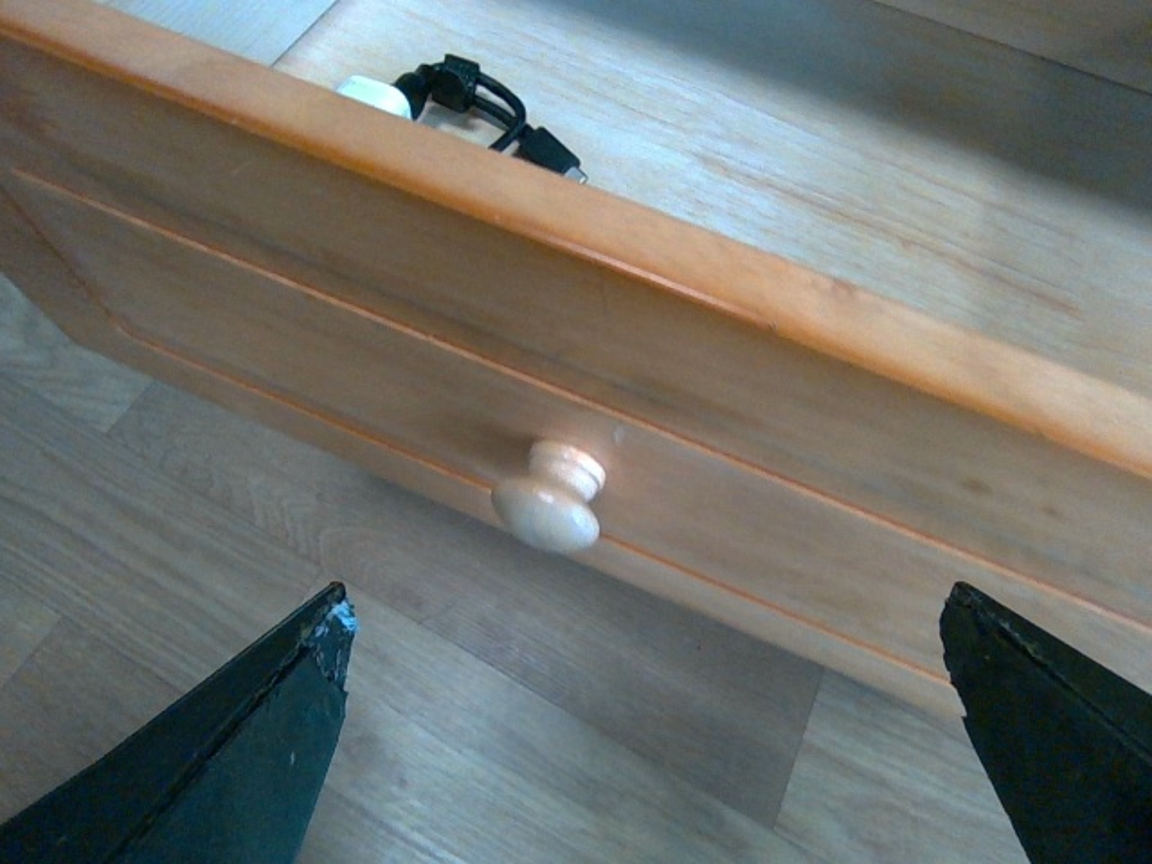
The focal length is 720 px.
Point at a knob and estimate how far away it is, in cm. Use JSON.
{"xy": [542, 504], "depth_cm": 15.1}
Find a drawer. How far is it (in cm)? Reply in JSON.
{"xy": [814, 575], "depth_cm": 16.4}
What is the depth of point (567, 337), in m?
0.124
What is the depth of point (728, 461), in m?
0.136
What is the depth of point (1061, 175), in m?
0.276
